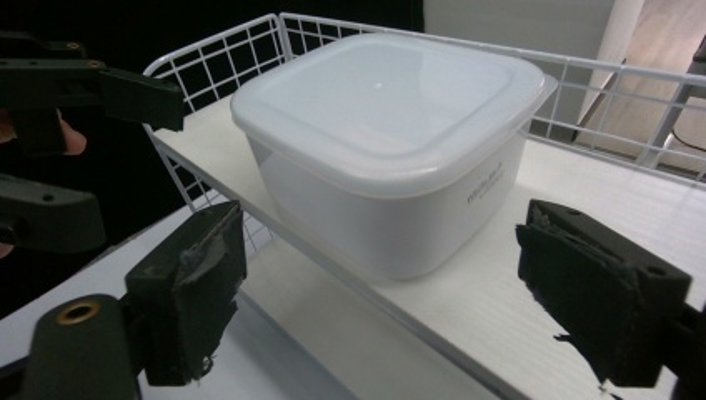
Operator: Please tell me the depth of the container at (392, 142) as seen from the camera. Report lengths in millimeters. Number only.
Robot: 134
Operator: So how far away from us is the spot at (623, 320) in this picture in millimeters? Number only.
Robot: 62
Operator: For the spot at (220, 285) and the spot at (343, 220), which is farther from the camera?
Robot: spot at (343, 220)
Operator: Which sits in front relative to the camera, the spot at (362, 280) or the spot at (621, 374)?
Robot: spot at (621, 374)
